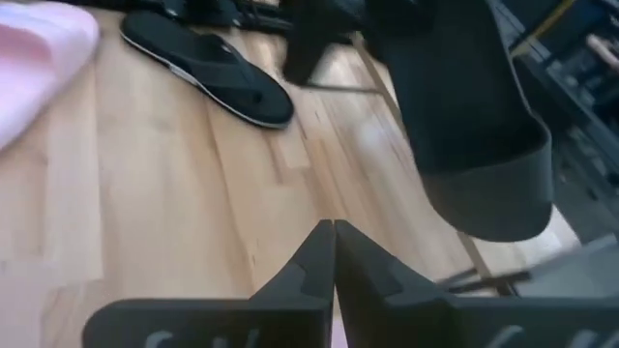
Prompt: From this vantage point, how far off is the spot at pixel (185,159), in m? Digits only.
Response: 0.40

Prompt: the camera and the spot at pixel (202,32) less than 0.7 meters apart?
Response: Yep.

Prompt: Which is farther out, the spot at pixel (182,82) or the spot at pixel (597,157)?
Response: spot at pixel (597,157)

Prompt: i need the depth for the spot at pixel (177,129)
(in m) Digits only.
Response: 0.42

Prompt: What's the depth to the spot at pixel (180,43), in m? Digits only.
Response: 0.47

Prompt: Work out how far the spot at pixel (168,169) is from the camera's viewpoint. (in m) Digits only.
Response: 0.38

